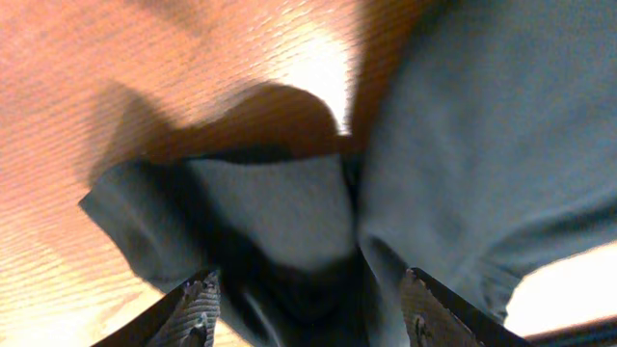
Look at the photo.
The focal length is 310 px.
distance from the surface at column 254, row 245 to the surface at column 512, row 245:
16.9 cm.
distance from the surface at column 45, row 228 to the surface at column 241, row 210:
15.5 cm.
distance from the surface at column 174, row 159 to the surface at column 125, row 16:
7.6 cm.
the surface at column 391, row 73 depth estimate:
15.9 cm.
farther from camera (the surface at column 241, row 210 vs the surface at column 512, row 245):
The surface at column 512, row 245.
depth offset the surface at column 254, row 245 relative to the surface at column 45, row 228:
-4.7 cm.
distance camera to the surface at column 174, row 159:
18.4 cm.
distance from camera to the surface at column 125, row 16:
14.4 cm.
